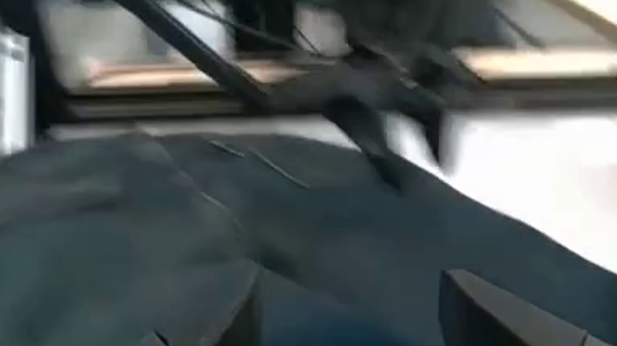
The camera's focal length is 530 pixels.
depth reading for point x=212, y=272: 0.363 meters
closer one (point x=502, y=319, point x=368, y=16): point x=502, y=319
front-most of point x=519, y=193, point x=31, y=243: point x=31, y=243
